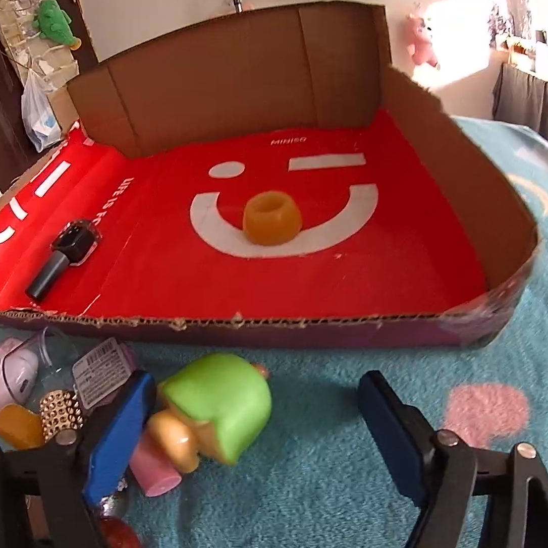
**If the only one of the green-capped toy at x=225, y=412 and the orange cup at x=273, y=220 left unmoved is the one nearest the lens, is the green-capped toy at x=225, y=412 left unmoved? Return JSON.**
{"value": "yes"}

**If a horizontal line swept down the image from its top edge, which would it touch first, the green-capped toy at x=225, y=412 or the orange cup at x=273, y=220? Return JSON.**
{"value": "the orange cup"}

**Does the green-capped toy at x=225, y=412 miss out on being the less distant of it and the orange cup at x=273, y=220 from the lens? Return JSON.**
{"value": "no"}

